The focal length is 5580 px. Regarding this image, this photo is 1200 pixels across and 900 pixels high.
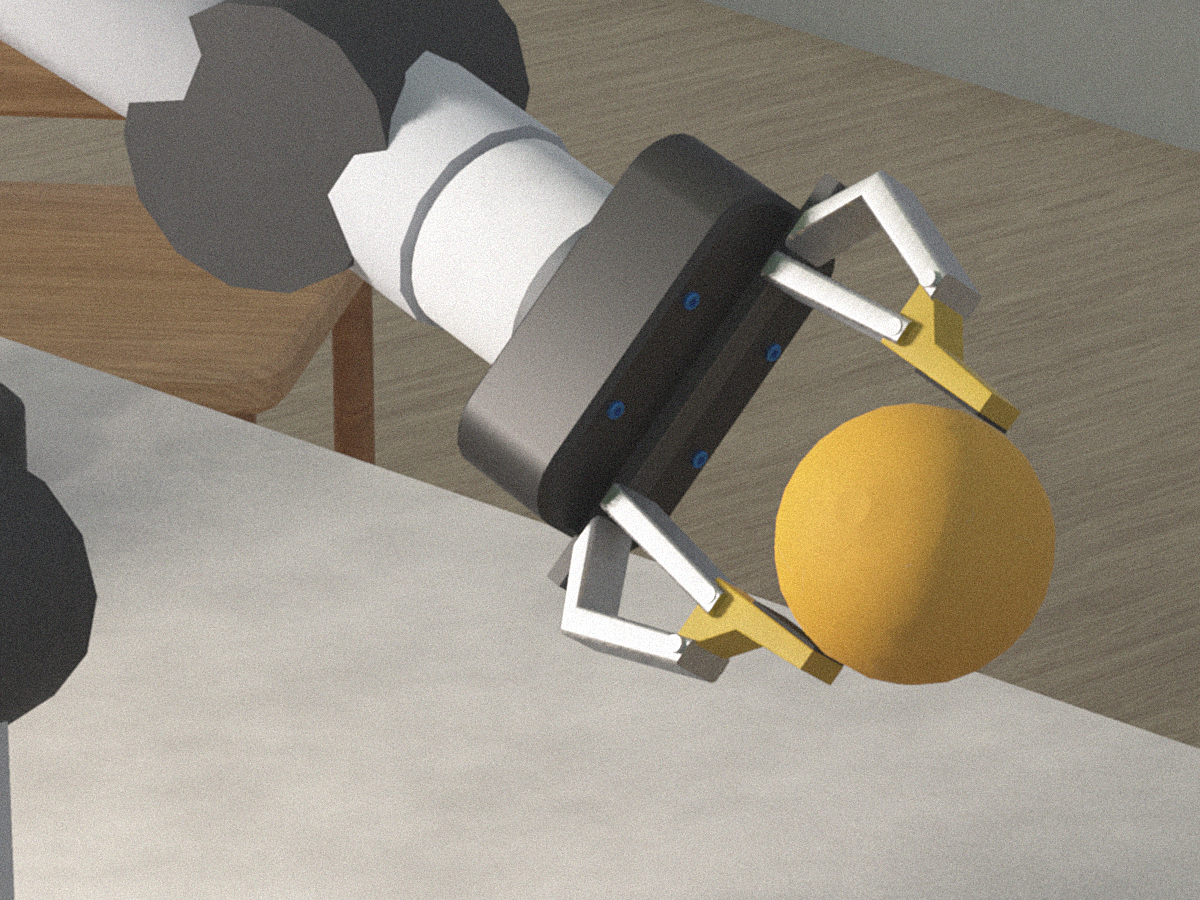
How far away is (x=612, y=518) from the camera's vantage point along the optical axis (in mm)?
1432

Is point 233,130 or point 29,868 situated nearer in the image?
point 233,130

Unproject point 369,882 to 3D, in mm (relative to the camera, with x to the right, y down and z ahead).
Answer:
(-75, 141, 1824)

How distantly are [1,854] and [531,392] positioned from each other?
224 millimetres

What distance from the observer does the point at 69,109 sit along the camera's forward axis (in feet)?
12.346

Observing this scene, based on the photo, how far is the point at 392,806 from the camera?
1888 mm

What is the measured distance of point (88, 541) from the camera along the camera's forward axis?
84.65 inches

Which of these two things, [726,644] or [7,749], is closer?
[726,644]

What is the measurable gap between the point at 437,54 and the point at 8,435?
27.61 inches

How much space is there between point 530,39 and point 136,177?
15.052 feet

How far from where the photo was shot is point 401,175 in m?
1.476

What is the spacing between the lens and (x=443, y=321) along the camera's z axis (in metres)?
1.479

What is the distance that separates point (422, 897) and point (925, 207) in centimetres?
366.5

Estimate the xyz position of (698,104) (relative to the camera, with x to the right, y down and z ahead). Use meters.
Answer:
(0.103, -0.361, 5.819)

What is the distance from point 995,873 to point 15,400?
0.545 m

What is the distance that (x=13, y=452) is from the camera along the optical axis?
2188 mm

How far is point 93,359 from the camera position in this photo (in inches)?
134.23

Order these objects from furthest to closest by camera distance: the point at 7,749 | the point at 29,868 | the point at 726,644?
1. the point at 29,868
2. the point at 7,749
3. the point at 726,644

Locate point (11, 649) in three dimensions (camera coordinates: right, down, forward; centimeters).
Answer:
(-16.0, 5.4, 151.5)

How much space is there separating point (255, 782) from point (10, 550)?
1.302 ft

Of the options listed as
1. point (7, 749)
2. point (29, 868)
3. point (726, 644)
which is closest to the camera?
point (726, 644)

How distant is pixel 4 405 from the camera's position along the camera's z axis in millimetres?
2199
